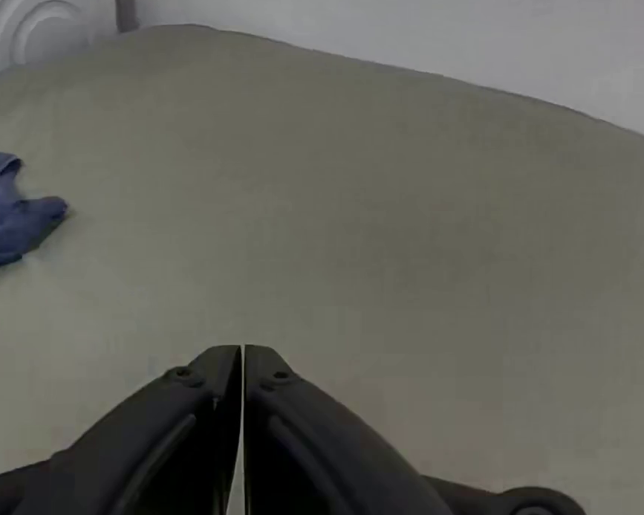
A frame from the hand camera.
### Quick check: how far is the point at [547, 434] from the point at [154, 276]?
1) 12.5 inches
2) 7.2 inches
1)

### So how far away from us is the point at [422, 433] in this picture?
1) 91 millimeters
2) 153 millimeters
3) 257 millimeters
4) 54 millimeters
3)

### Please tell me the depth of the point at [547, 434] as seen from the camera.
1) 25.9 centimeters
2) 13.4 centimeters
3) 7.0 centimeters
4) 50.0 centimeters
1)

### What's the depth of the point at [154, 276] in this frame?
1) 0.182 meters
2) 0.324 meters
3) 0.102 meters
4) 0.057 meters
2)

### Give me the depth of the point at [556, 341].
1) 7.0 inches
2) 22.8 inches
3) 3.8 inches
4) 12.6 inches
4)

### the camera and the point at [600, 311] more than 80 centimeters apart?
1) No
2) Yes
1)

